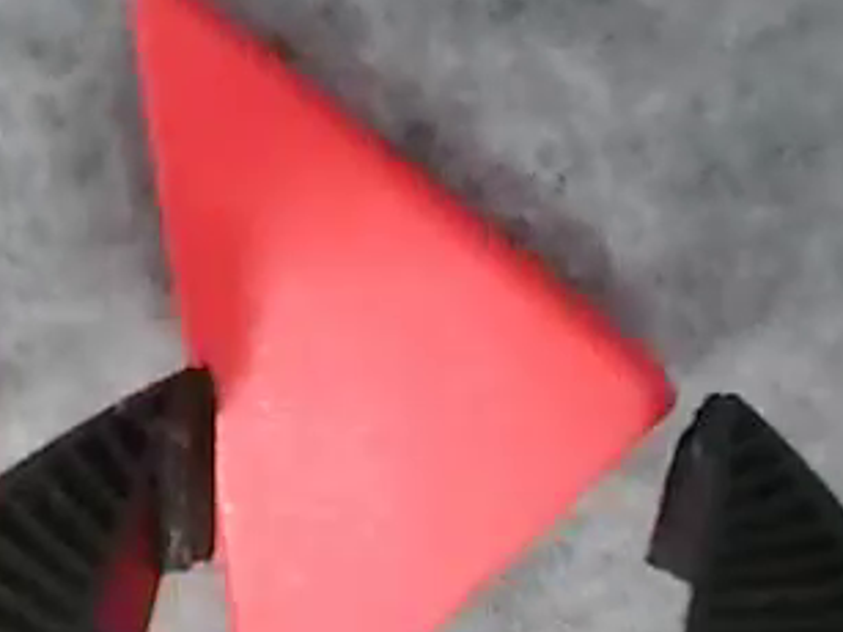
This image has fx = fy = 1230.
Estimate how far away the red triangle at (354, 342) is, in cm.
12.5
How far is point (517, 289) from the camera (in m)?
0.121
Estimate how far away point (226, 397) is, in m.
0.131
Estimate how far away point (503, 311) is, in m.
0.121
